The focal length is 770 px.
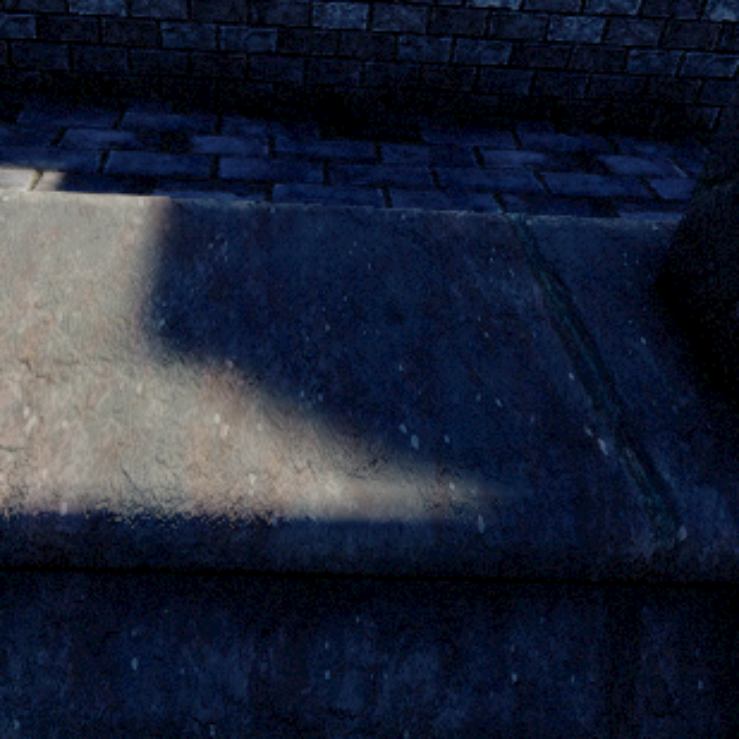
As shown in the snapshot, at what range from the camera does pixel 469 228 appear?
1960 mm

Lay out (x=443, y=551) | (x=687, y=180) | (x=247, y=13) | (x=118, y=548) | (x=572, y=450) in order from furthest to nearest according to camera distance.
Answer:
(x=687, y=180) → (x=247, y=13) → (x=572, y=450) → (x=443, y=551) → (x=118, y=548)

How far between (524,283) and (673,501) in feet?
1.96

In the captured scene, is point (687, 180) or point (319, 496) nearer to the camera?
point (319, 496)

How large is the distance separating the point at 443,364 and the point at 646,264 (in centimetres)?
69

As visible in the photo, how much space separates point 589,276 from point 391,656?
0.95 meters

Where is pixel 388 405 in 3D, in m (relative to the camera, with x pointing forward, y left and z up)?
(1.46, -0.03, -0.06)

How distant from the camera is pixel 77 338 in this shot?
1469 millimetres

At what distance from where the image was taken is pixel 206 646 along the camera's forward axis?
1.42 m

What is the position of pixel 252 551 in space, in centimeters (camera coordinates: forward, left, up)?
(128, 19, -28)

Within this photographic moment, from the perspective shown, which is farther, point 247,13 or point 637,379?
point 247,13

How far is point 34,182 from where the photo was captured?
3.82 meters

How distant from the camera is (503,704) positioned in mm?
1521

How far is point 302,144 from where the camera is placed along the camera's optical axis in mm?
4434

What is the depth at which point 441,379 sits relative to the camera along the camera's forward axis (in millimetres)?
1534

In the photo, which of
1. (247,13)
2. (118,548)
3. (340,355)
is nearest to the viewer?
(118,548)

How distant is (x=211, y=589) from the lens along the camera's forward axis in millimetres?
1412

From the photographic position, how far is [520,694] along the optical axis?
1.52 m

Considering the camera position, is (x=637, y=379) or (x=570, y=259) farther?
(x=570, y=259)

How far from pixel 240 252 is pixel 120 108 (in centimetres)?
340

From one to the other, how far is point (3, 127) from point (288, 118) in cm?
175

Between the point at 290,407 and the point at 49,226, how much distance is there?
31.6 inches

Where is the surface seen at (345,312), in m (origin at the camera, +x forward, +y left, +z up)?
(1.64, 0.06, 0.13)
